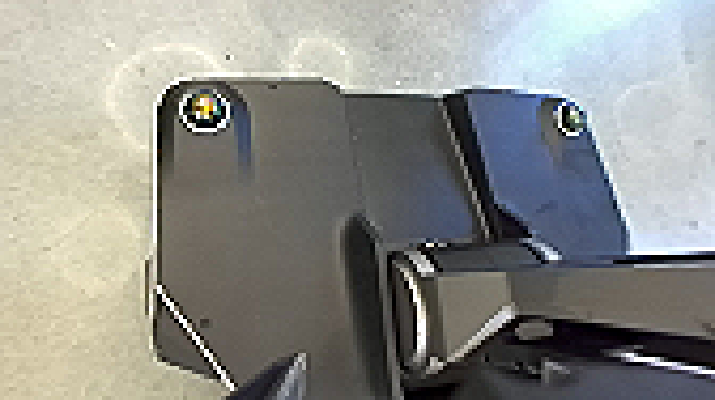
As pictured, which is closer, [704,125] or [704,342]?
[704,342]

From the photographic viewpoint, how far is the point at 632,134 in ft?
3.646

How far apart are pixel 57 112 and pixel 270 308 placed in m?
0.581

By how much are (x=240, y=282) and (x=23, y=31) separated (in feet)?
2.204

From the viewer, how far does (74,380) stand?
62.4cm

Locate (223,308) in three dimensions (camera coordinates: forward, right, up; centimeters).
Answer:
(39.6, -13.7, -11.2)

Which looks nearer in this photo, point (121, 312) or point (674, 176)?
point (121, 312)

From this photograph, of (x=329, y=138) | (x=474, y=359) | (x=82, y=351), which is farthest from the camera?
(x=82, y=351)

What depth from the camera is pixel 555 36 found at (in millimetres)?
1081

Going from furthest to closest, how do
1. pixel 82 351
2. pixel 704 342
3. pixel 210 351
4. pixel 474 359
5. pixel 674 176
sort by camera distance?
pixel 674 176 → pixel 82 351 → pixel 210 351 → pixel 474 359 → pixel 704 342

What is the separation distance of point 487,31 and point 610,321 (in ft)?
3.157

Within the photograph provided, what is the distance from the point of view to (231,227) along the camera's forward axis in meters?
0.423

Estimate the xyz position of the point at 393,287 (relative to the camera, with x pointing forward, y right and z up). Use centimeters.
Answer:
(39.2, 3.7, -8.9)

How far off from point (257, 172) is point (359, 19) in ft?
1.996

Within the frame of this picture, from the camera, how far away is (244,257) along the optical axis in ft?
1.366

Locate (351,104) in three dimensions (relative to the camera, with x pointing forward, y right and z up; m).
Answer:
(0.565, -0.009, 0.140)

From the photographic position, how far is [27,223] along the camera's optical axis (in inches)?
25.35

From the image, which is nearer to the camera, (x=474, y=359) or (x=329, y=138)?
(x=474, y=359)

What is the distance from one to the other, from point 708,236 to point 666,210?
17.3cm

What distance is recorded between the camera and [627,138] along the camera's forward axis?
3.617ft

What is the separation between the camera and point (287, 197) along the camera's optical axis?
44.6cm

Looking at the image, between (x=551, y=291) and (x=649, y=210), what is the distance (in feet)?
3.549

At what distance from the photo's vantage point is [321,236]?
440 mm
